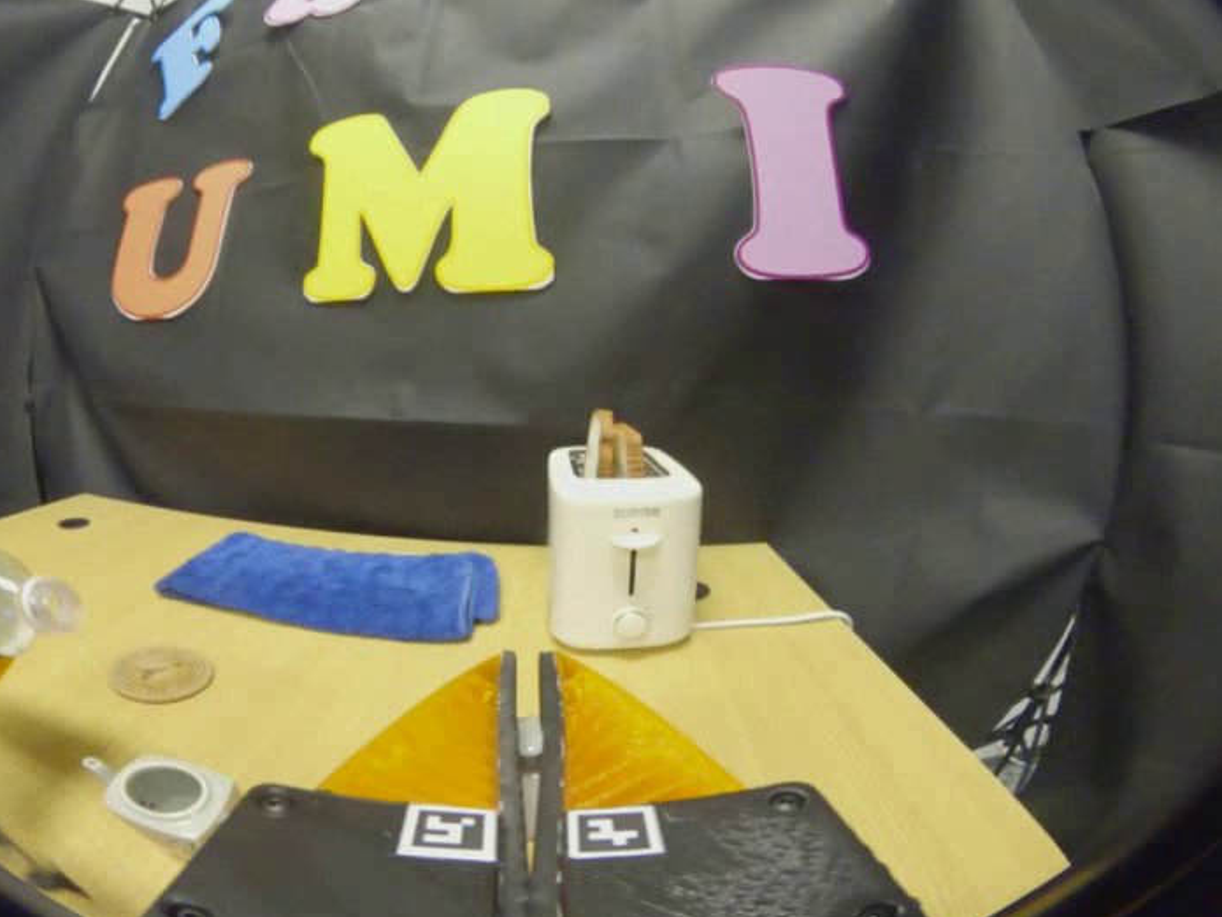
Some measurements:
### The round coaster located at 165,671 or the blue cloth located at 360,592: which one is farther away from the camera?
blue cloth

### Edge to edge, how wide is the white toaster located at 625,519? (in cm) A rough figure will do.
12

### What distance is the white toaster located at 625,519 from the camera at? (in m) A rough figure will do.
0.41

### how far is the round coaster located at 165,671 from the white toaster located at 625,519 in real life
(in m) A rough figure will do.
0.40

